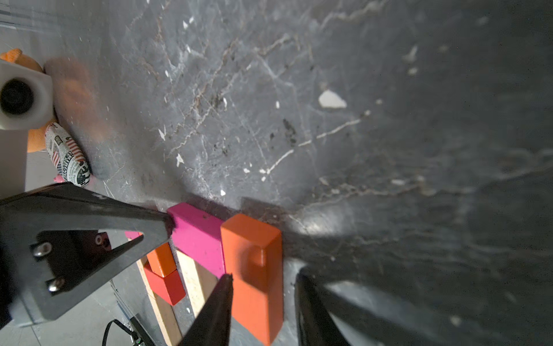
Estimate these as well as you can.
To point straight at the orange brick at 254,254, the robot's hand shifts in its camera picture up.
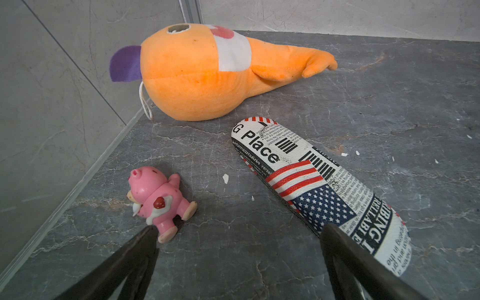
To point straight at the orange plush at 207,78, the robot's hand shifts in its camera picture up.
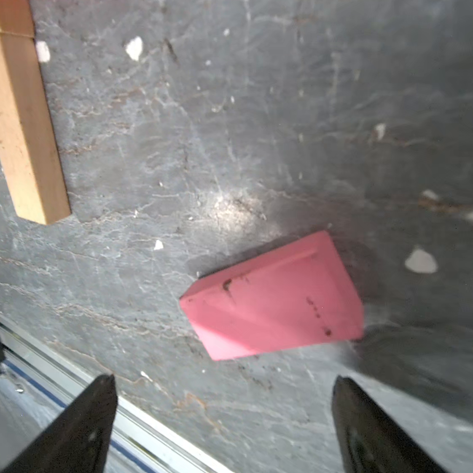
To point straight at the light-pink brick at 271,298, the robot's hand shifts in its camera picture up.
